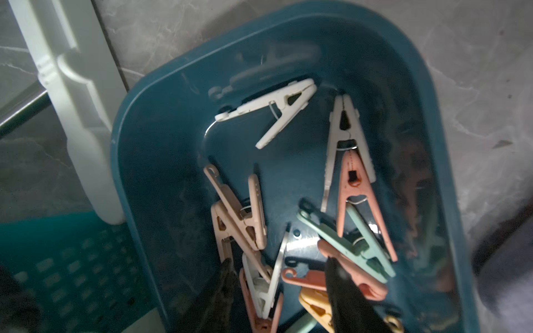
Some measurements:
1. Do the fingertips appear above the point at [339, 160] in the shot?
No.
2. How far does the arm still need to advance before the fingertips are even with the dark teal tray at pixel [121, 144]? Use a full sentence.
Counting only the direction the gripper points, the dark teal tray at pixel [121, 144] is ahead of the jaw tips by 3.6 centimetres.
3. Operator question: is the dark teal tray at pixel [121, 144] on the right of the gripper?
no
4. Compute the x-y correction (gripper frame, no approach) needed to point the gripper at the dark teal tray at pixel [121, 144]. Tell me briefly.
Move 8.8 centimetres to the left and 4.9 centimetres up.
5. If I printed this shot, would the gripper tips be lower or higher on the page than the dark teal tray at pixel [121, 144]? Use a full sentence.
In the shot, the gripper tips appear lower than the dark teal tray at pixel [121, 144].
